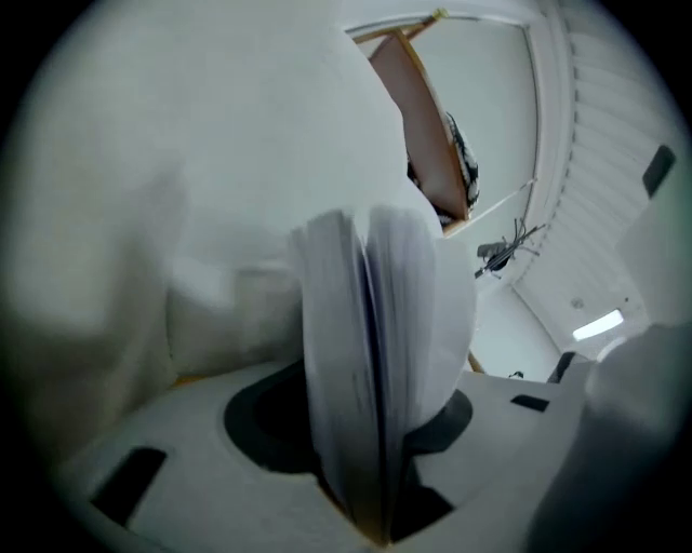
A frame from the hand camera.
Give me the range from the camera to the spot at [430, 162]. 0.50 meters
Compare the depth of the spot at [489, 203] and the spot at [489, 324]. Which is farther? the spot at [489, 324]
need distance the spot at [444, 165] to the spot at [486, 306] 4.21 meters
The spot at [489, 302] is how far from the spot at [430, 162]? 4.24 meters
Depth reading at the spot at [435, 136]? 0.37 meters
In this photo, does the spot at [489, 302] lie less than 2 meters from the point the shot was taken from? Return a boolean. false
